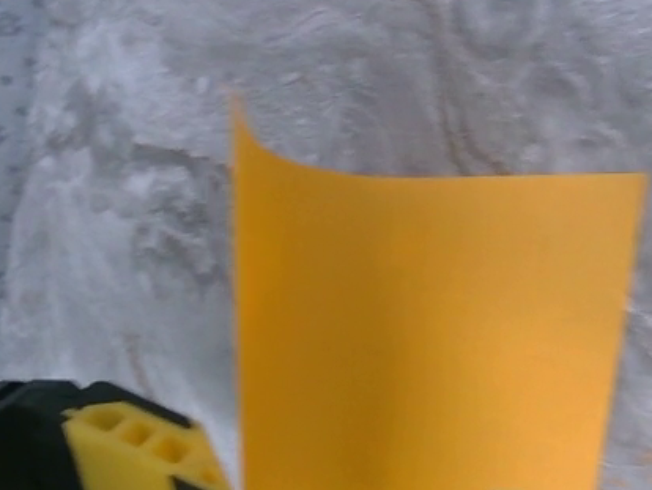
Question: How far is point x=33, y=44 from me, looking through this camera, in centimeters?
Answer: 68.4 centimeters.

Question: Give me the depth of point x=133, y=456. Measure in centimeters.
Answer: 17.8 centimeters.

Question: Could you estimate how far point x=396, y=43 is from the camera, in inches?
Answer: 8.8 inches.

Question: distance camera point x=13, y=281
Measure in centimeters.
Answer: 59.1 centimeters.

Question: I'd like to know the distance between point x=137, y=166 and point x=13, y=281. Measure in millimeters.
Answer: 284 millimeters.

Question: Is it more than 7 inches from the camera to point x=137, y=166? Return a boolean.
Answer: True

